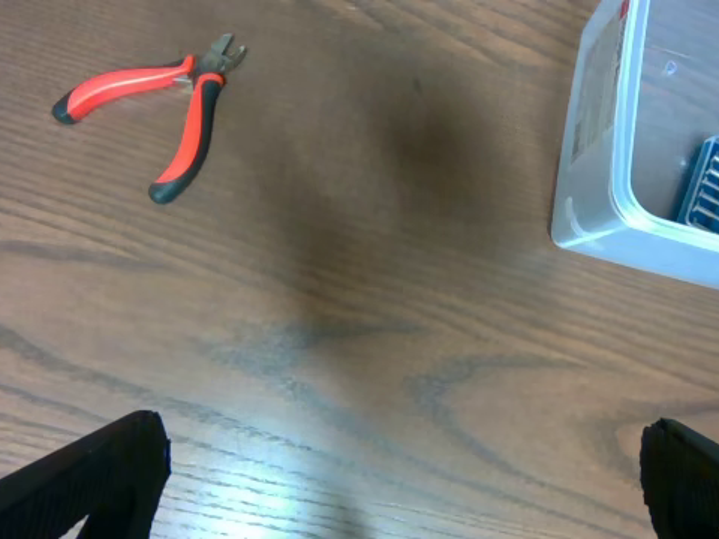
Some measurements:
The red pliers at (114, 84) sits toward which compass direction, west or east, if this photo was taken with the camera level and looking north? west
Hit the red pliers at (114, 84) from its right side, as seen in the image: would it move toward the picture's middle? no
